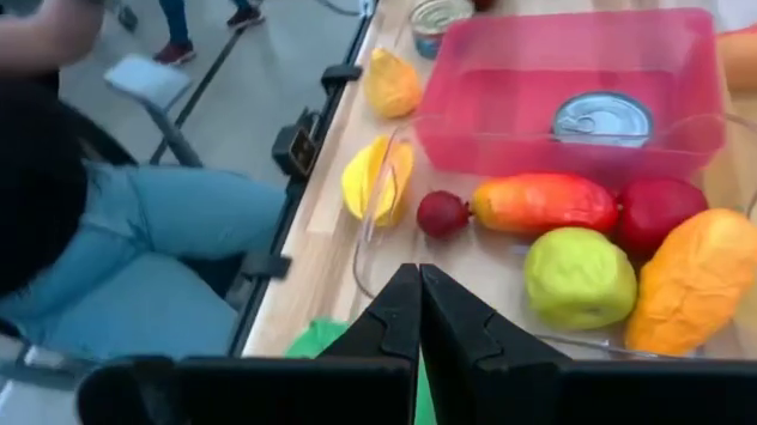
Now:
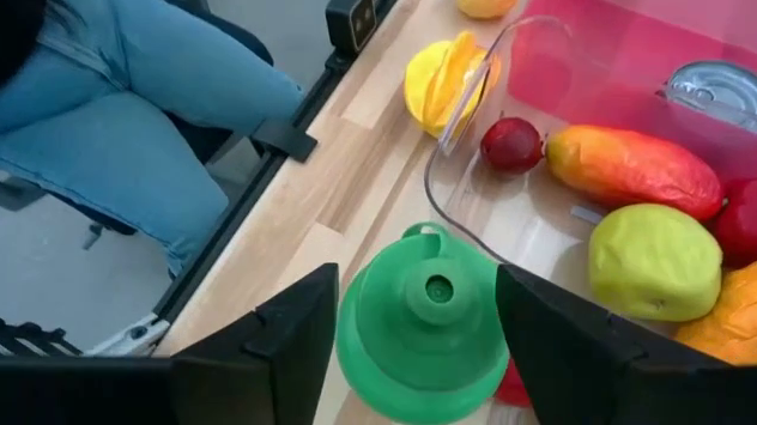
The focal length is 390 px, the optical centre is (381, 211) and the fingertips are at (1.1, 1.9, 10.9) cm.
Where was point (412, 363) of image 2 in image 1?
out of view
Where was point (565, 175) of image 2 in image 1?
[491, 224]
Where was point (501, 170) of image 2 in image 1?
[440, 235]
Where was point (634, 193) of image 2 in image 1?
[545, 223]
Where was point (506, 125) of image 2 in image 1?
[428, 200]
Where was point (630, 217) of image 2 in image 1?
[541, 245]
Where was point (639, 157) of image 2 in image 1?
[538, 194]
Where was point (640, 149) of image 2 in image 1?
[537, 187]
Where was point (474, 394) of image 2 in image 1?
out of view
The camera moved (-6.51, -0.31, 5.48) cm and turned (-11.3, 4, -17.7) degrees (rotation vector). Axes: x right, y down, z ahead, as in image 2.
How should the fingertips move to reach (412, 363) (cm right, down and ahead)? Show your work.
Match in image 1: out of view, so can't triangulate
Depth ≈ 11.1 cm
Right of the camera = (x − centre x) × depth ÷ focal length = (412 − 381) × 11.1 ÷ 390 = 0.9 cm
Down from the camera = (y − centre y) × depth ÷ focal length = (363 − 211) × 11.1 ÷ 390 = 4.3 cm
Offset = (right, down, depth) − fingertips = (0.9, 4.3, 11.1) − (1.1, 1.9, 10.9) = (-0.2, 2.4, 0.2) cm
Is that point where the fingertips would close? no
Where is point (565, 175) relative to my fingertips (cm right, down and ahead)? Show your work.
Match in image 1: (491, 224)
Lens distortion: small
With the camera's turn undone = (491, 224) rotated by (11.3, -4, 17.7) degrees = (466, 177)
Shift in x = 466 − 565 = -99 px
Pixels from centre = 466 − 381 = 85 px
Depth = (focal length × move right − pixels from centre × move ahead) ÷ shift = (390 × (-6.51) − 85 × 5.48) ÷ (-99) = (-2538.9 − 465.8) ÷ (-99) = -3004.7 ÷ (-99) = 30.4 cm
Right of the camera ≈ 14.5 cm
Down from the camera ≈ -2.9 cm
Offset = (right, down, depth) − fingertips = (14.5, -2.9, 30.4) − (1.1, 1.9, 10.9) = (13.4, -4.8, 19.5) cm
Is that point where the fingertips would close? no
